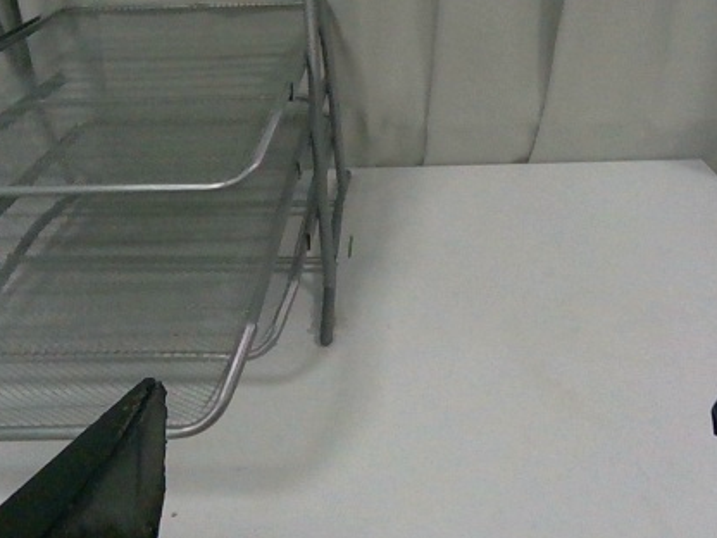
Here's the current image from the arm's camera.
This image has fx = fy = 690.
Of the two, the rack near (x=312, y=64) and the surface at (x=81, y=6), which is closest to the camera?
The rack near (x=312, y=64).
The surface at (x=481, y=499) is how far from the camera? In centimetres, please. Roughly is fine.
41 centimetres.
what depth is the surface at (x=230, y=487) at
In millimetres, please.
419 millimetres.
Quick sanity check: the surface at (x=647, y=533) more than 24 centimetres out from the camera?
Yes.
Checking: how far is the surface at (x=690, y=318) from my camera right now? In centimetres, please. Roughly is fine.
54 centimetres.
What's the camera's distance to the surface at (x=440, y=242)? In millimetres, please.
636 millimetres.
